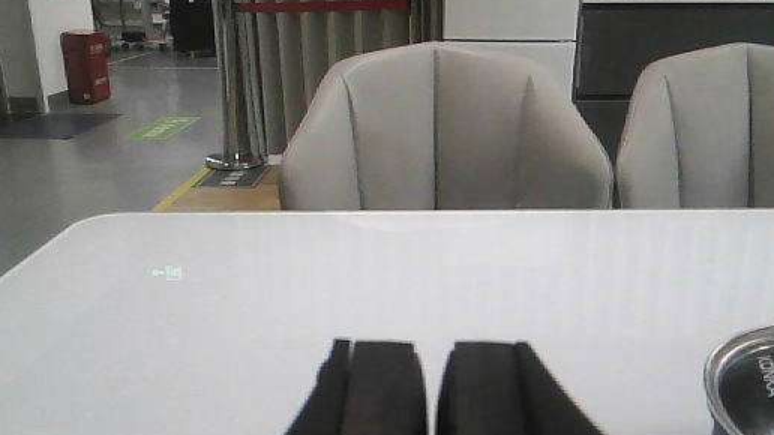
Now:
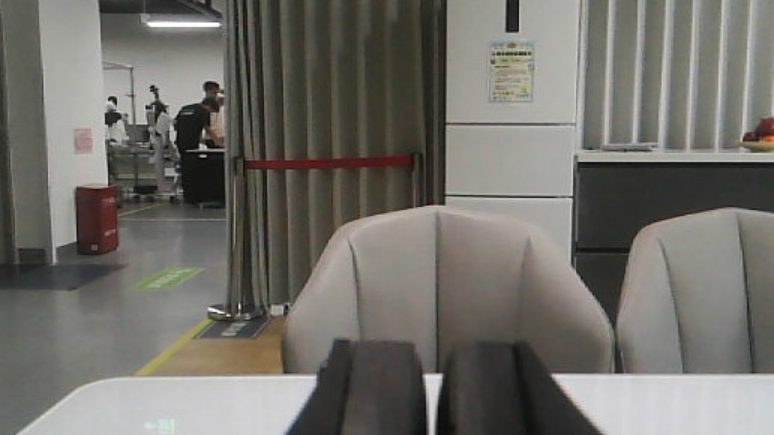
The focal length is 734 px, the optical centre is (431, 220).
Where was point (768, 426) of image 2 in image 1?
[764, 255]
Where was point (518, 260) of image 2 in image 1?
[518, 98]
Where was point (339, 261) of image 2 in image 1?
[334, 100]
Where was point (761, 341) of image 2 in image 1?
[761, 177]
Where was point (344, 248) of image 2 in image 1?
[339, 86]
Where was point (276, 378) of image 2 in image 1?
[276, 214]
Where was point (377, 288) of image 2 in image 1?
[373, 128]
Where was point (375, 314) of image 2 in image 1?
[372, 156]
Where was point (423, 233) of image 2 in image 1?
[421, 70]
